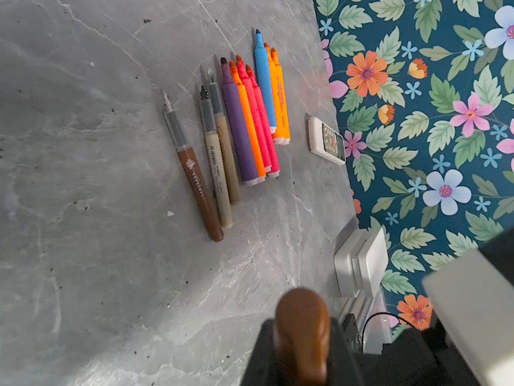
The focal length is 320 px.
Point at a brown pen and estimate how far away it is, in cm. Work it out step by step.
Pixel: (200, 186)
Opposite edges: (164, 94), (221, 239)
Apparent size = √((221 − 164)² + (239 − 94)²) = 156 px
Physical size ≈ 12.2 cm
Distance = focal length × physical size / apparent size = 320 × 12.2 / 156 = 25.0 cm
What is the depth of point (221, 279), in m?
0.279
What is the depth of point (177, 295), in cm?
23.5
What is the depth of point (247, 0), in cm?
40.0
